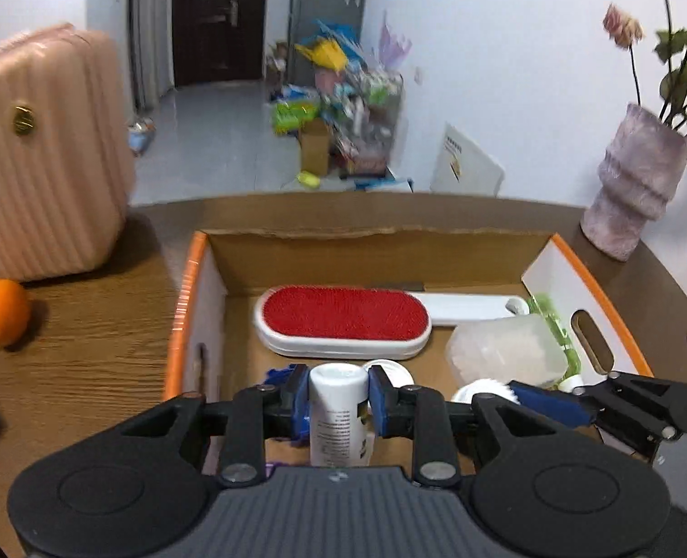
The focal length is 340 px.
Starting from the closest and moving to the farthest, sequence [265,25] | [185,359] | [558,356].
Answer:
[185,359]
[558,356]
[265,25]

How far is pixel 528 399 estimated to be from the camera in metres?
0.163

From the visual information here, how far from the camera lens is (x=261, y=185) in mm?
1892

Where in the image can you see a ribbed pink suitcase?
[47,168]

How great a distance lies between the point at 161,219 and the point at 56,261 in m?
0.141

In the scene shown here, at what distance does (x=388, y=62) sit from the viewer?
1758 millimetres

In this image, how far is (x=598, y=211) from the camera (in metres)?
0.422

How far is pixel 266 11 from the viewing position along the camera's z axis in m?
3.132

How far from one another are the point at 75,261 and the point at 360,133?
5.908 feet

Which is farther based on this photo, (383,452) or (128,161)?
(128,161)

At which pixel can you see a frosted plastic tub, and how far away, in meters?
[505,350], 0.222 meters

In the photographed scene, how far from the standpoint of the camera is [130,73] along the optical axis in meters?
2.261

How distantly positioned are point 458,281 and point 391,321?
105 mm

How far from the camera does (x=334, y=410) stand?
0.126 metres

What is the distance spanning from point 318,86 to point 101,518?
273.5cm

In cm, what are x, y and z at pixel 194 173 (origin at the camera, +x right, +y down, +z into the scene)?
(-95.3, -68.3, 195.6)

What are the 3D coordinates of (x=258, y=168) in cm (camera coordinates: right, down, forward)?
(-53.9, -70.2, 203.4)

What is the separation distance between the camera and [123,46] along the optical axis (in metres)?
1.965

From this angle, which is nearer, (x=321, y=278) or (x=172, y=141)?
(x=321, y=278)
